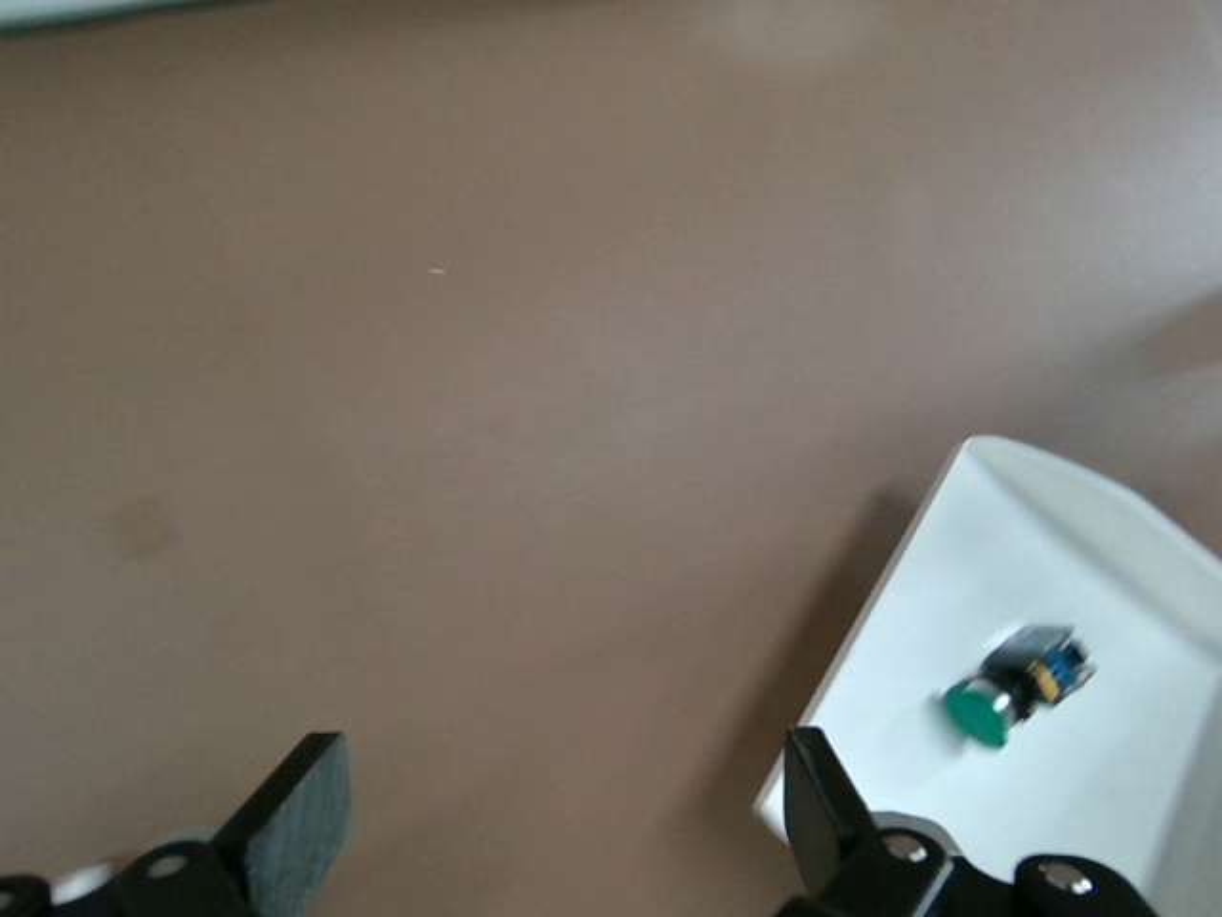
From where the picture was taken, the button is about 45.7 centimeters away.
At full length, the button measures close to 10.1 centimeters.
